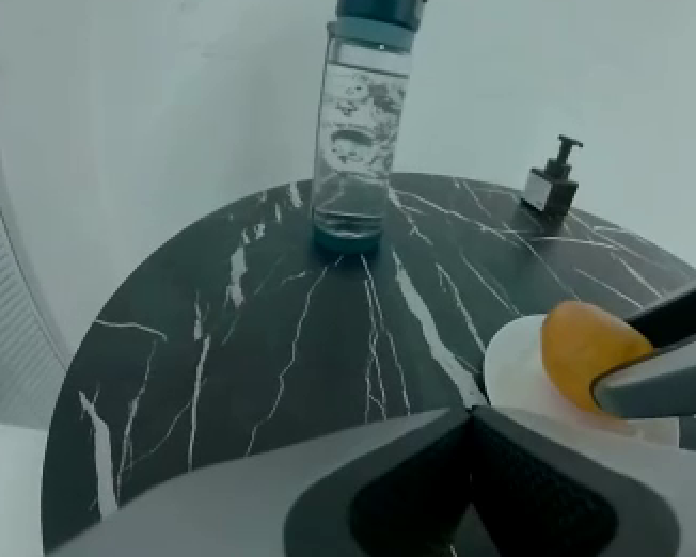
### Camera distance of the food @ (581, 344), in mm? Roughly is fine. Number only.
148

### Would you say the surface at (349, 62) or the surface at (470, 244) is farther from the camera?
surface at (470, 244)

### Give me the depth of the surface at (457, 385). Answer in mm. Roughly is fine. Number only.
199

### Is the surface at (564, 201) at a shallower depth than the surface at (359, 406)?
no

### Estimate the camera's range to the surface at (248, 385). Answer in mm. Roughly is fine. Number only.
200

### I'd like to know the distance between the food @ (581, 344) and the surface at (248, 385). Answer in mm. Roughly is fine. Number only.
197

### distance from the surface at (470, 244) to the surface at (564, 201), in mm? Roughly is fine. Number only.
255

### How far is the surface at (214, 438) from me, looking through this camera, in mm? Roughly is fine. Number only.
172

